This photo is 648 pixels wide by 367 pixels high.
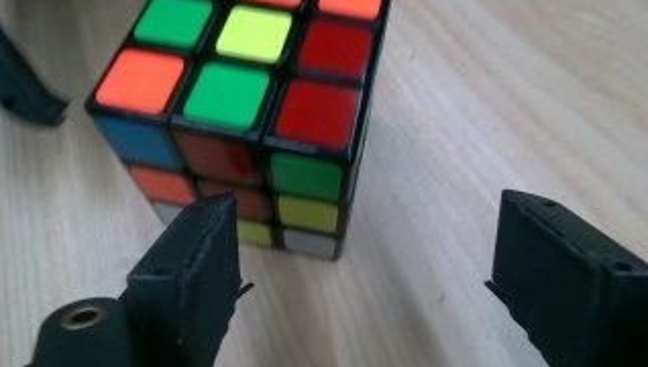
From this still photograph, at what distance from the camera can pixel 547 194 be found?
14.6 centimetres

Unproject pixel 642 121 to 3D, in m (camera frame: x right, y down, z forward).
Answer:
(0.119, -0.023, 0.162)

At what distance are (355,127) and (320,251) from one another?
51 mm

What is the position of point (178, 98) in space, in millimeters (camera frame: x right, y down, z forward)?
(-30, -17, 91)

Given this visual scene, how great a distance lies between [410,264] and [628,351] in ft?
0.228

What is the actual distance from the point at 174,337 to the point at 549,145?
142 mm

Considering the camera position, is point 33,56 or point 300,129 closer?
point 300,129

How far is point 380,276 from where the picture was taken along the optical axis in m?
0.131

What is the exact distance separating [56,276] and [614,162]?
18.5cm

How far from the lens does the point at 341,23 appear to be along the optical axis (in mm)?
100

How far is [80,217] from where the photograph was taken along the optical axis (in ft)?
0.455

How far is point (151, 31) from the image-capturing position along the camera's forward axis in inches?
3.89

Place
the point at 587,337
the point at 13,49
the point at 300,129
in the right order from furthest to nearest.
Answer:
the point at 13,49 → the point at 300,129 → the point at 587,337

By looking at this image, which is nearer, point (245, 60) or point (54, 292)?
point (245, 60)

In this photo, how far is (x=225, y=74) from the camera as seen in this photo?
9.4 cm

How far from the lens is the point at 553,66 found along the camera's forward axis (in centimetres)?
17.4

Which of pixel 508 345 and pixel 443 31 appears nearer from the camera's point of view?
pixel 508 345

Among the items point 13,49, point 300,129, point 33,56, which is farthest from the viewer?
point 33,56

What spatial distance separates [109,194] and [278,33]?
82 millimetres

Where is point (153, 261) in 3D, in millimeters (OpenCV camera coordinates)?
(-25, 12, 66)

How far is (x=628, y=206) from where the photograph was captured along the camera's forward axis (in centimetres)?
14.5

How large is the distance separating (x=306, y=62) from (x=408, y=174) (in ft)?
0.216

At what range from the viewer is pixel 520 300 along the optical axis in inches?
3.41
